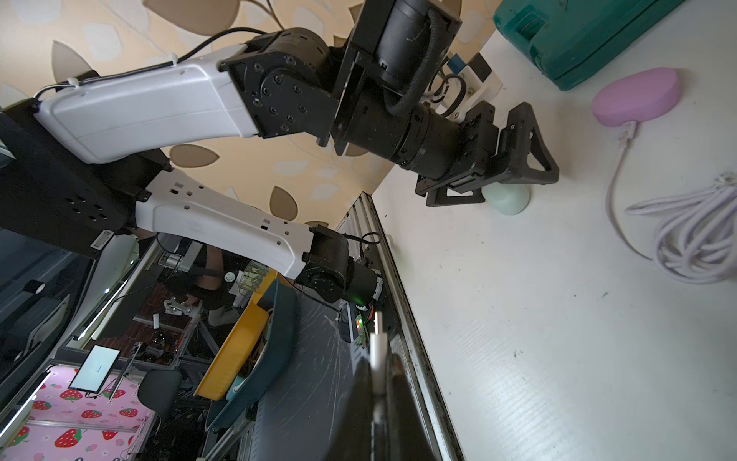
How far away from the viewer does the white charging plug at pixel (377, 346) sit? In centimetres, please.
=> About 8.7cm.
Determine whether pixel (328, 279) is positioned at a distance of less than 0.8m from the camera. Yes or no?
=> Yes.
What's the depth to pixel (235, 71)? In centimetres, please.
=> About 20.2cm.
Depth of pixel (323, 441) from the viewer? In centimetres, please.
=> About 39.2cm.
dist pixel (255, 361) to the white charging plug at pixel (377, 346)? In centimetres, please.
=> About 80.6cm.
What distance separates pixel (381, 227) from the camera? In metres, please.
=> About 0.538m.
